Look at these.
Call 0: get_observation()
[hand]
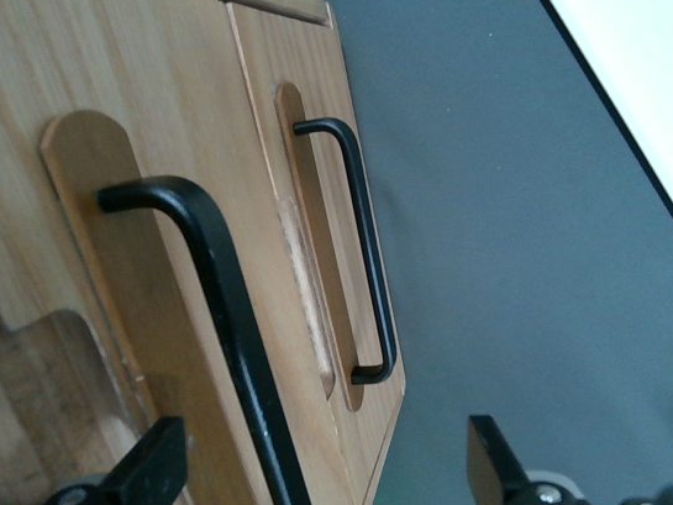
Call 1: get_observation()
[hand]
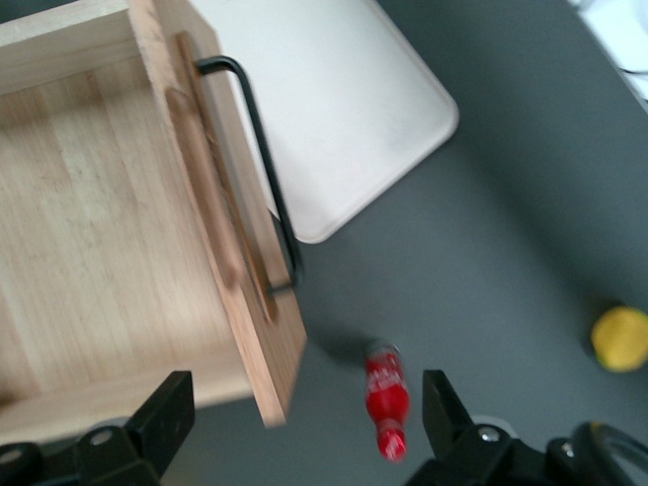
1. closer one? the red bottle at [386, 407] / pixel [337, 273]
The red bottle at [386, 407].
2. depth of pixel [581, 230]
Roughly 50.6 cm.
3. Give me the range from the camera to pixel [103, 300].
Roughly 34.4 cm.
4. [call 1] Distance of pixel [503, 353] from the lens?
Roughly 54.8 cm.
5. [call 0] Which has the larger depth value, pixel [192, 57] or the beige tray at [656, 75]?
The beige tray at [656, 75].
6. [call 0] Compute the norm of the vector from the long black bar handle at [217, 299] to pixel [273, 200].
Roughly 11.6 cm.
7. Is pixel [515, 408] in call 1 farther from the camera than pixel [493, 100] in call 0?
Yes.
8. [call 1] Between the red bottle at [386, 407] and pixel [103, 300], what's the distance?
Roughly 30.7 cm.
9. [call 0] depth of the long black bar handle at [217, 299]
Roughly 13.4 cm.
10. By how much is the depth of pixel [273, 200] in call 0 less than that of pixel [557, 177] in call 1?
25.3 cm.
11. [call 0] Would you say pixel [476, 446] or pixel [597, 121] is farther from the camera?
Pixel [597, 121].
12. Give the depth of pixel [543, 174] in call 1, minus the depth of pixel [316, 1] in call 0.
16.0 cm.
